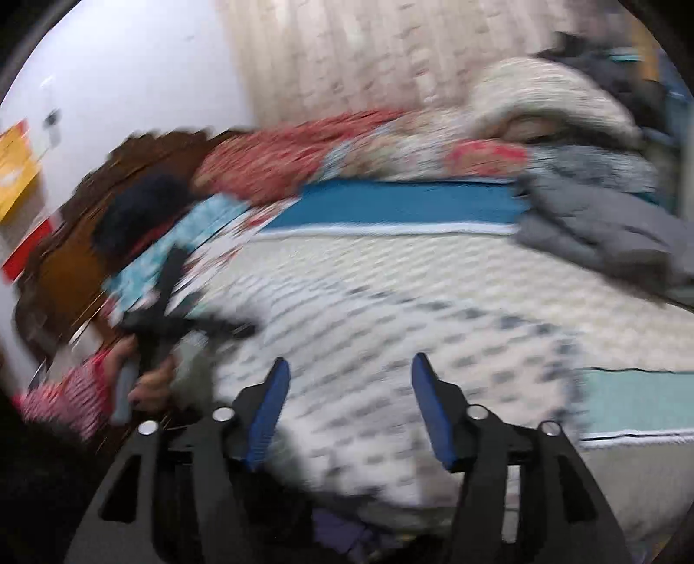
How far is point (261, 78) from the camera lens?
3.902 ft

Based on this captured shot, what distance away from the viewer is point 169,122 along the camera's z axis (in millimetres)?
958

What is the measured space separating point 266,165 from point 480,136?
0.838 m

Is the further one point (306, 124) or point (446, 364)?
point (306, 124)

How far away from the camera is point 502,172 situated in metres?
0.597

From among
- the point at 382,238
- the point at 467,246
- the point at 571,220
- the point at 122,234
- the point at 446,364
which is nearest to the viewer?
the point at 446,364

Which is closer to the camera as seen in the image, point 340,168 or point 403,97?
point 340,168

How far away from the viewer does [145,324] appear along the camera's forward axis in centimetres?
21.3

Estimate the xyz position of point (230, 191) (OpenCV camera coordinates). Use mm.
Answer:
(-523, -459, 1029)

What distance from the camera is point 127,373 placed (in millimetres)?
210

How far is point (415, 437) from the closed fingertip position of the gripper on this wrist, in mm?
132

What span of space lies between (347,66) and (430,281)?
1.357 meters

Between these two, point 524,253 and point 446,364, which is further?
point 524,253

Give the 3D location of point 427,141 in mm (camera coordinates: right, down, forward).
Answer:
(246, -483, 708)

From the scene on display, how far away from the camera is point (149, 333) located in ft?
0.717

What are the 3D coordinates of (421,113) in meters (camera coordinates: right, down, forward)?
(0.327, -0.821, 0.961)

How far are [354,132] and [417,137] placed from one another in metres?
0.449

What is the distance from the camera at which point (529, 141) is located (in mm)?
566

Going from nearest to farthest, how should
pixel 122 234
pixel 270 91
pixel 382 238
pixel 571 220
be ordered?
pixel 571 220, pixel 382 238, pixel 122 234, pixel 270 91

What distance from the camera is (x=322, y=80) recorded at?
44.40 inches

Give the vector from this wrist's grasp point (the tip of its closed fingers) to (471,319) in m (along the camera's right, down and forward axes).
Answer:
(0.144, -0.008, 0.162)

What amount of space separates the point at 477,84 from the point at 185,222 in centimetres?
126.7

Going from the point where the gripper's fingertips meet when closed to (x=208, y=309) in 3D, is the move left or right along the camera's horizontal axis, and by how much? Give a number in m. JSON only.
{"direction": "left", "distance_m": 0.286}

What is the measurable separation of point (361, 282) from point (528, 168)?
0.589 metres

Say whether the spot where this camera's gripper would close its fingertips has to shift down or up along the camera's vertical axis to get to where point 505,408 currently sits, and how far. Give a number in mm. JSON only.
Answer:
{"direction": "down", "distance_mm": 67}

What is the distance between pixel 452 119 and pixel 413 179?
421 mm

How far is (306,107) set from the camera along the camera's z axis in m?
1.281
